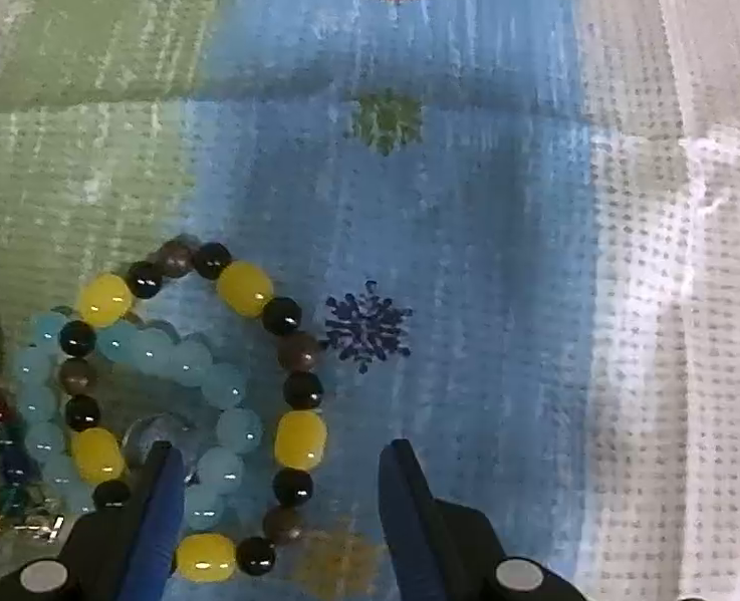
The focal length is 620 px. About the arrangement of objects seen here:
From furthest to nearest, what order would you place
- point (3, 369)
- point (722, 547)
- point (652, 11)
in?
point (652, 11) → point (3, 369) → point (722, 547)

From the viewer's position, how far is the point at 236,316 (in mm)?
157

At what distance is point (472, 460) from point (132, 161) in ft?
0.417

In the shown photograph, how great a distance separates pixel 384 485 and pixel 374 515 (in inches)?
1.19

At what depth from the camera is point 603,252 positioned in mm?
157

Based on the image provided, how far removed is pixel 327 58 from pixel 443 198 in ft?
0.188

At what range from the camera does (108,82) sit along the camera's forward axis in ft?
0.588

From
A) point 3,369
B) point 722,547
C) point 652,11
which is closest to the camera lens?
point 722,547

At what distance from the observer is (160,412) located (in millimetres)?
151

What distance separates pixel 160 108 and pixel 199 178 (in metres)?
0.029

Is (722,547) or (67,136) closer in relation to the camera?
(722,547)

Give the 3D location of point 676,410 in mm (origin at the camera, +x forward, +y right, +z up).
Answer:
(145, 81, -28)

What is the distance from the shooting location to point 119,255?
0.534ft

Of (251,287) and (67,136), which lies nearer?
(251,287)

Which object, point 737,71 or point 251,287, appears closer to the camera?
point 251,287

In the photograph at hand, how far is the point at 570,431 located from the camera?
14.5 cm

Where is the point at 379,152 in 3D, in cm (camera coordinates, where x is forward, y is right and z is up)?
(16.7, 0.3, 4.1)

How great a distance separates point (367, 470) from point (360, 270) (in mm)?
50

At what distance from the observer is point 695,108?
0.169 m

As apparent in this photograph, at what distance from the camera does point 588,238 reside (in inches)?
6.22

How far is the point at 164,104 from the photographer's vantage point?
17.5cm

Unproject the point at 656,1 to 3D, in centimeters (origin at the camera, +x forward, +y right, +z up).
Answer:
(18.1, 10.3, 10.3)

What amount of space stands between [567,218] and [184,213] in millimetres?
105
